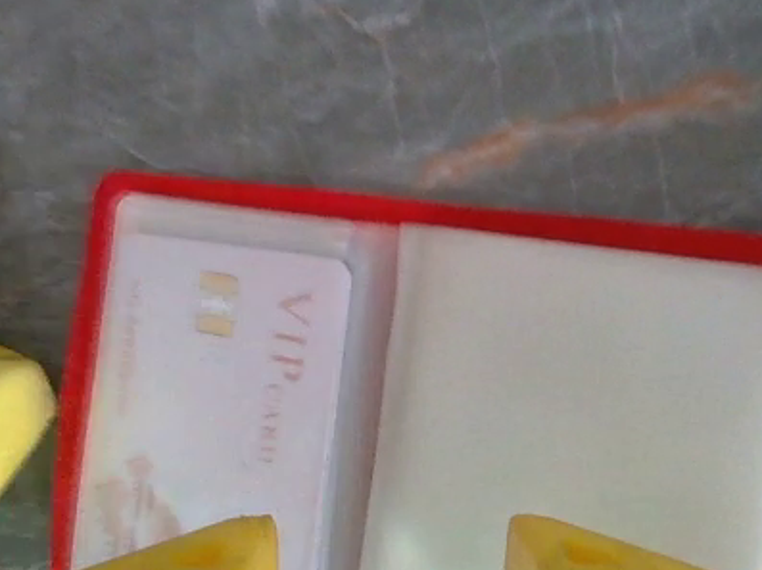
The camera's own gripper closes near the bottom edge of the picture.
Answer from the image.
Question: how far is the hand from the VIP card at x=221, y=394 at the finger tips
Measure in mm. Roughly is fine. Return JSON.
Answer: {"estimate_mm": 58}

